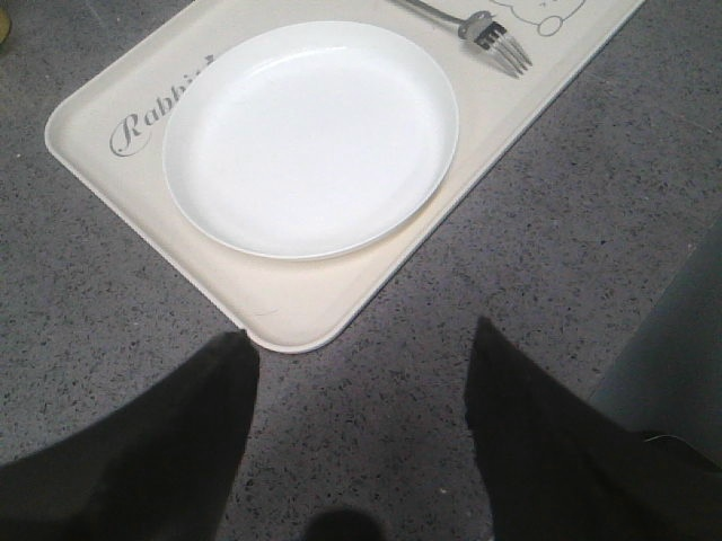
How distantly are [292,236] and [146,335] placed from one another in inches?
3.90

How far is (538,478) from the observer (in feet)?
0.29

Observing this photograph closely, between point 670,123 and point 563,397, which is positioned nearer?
point 563,397

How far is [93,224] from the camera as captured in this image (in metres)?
0.35

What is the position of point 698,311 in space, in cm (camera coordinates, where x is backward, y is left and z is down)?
(-28.3, -17.1, 3.4)

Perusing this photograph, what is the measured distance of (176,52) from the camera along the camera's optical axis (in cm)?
41.9

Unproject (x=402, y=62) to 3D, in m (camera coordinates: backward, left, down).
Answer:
(-0.372, -0.027, -0.123)

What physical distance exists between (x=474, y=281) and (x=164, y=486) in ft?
0.79

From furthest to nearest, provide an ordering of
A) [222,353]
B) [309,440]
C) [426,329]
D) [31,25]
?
[31,25], [426,329], [309,440], [222,353]

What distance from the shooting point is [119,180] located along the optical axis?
1.203ft

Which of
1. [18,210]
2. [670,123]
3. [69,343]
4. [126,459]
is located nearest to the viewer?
[126,459]

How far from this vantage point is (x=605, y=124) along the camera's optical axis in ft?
1.12

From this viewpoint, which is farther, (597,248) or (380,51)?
(380,51)

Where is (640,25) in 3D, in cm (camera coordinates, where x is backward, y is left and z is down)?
(-37.8, -18.8, -14.9)

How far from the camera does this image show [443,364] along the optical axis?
28.5cm

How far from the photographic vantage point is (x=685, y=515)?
0.201 ft

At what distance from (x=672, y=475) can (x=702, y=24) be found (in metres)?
0.40

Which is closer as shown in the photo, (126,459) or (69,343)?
(126,459)

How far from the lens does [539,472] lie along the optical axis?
8.7 cm

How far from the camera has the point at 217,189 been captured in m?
0.35

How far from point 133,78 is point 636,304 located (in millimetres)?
367

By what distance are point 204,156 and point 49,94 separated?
6.04 inches

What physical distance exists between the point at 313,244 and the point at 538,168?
143 mm
